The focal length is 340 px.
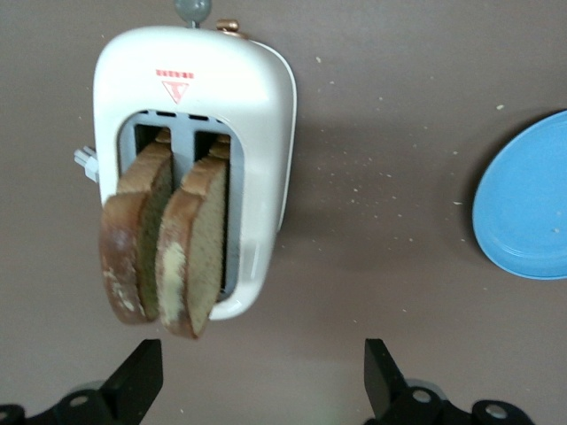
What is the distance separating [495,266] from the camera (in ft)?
1.411

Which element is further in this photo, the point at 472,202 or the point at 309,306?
the point at 309,306

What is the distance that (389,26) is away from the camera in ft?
1.098

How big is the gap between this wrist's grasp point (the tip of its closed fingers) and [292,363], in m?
0.387

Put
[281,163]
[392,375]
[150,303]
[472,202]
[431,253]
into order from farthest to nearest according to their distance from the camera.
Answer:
1. [431,253]
2. [472,202]
3. [281,163]
4. [150,303]
5. [392,375]

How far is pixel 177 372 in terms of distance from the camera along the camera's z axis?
54.0 cm

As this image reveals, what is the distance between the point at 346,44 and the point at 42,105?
1.133 feet

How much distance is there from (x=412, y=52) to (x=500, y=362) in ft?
1.452

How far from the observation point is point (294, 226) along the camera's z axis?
42.6 centimetres

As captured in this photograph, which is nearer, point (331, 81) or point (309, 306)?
point (331, 81)

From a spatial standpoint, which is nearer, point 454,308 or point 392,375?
point 392,375

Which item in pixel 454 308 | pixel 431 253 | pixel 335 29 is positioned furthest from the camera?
pixel 454 308

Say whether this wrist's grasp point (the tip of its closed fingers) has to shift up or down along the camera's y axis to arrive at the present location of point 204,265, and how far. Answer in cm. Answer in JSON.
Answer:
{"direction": "up", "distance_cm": 3.1}

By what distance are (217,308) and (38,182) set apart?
1.030ft

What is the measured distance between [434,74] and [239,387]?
0.513m

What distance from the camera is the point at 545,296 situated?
44.2 cm

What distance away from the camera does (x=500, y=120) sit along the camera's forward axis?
36.2 centimetres

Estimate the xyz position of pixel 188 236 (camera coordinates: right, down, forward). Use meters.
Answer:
(-0.052, 0.011, 0.183)

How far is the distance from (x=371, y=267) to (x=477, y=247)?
0.428ft

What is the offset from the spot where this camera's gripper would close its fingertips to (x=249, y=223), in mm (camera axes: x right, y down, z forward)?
(-17, -57, 86)

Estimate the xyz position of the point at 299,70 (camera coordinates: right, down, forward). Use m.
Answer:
(0.014, -0.152, 0.356)

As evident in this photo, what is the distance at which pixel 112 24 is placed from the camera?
0.350m

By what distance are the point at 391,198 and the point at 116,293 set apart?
310 millimetres

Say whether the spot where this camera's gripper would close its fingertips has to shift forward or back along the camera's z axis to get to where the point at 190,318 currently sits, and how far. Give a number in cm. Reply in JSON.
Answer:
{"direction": "forward", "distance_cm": 3.7}

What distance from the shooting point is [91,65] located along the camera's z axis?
14.44 inches

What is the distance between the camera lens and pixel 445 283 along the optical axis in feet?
1.457

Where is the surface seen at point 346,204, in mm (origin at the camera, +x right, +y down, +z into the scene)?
(72, -14, 410)
